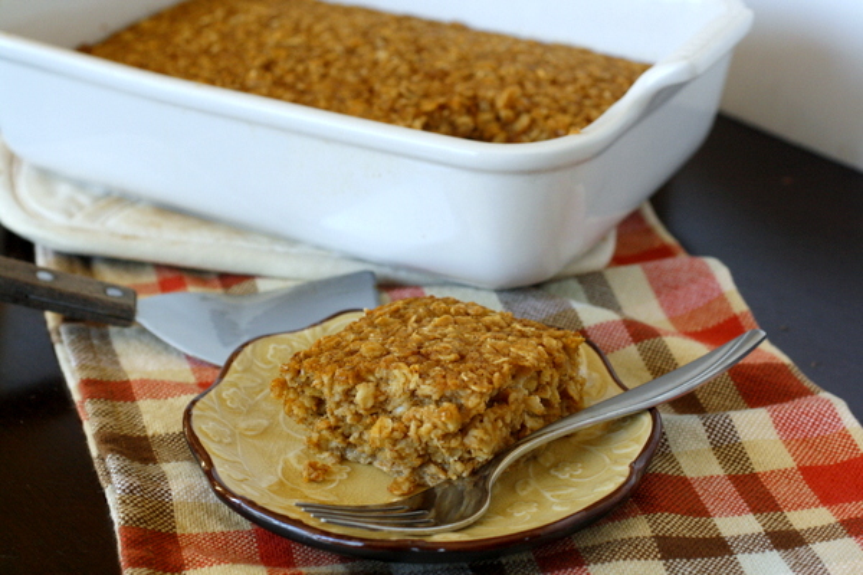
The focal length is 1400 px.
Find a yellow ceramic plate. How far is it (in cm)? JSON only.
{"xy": [517, 508], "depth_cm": 46.9}
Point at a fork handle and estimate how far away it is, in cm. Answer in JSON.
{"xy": [635, 398], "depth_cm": 49.1}
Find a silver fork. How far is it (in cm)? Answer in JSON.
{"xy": [476, 485], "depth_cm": 47.1}
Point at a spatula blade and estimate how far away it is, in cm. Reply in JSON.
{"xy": [249, 312], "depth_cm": 59.0}
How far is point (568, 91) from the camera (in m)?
0.64
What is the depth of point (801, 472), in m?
0.51
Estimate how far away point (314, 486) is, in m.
0.49
